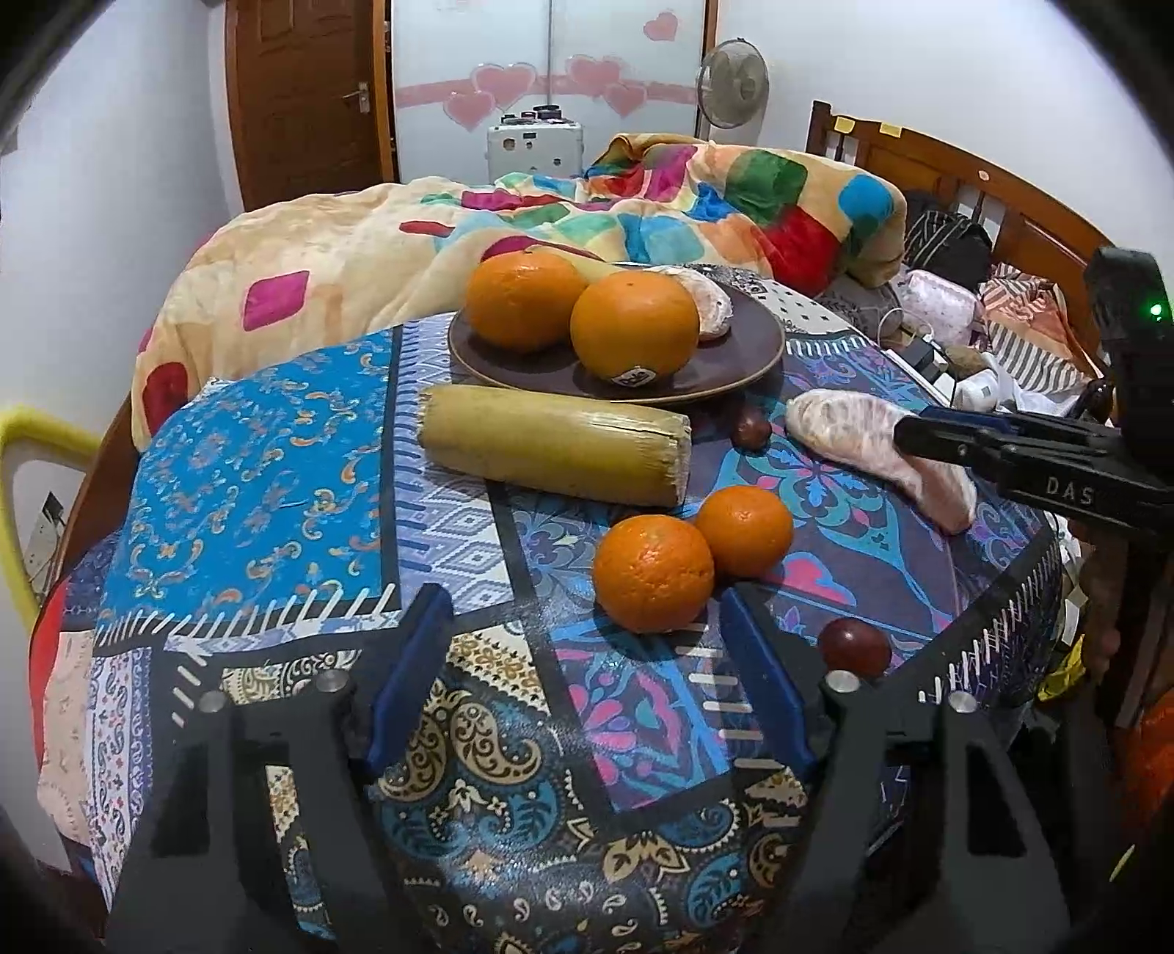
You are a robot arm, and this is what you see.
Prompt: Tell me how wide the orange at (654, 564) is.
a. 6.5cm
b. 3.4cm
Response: b. 3.4cm

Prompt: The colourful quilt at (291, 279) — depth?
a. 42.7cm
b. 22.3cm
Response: a. 42.7cm

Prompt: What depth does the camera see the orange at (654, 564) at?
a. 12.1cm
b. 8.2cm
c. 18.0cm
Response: a. 12.1cm

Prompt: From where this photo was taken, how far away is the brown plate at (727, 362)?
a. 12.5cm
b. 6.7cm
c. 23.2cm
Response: c. 23.2cm

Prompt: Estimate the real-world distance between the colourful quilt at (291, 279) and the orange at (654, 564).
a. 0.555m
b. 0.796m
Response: a. 0.555m

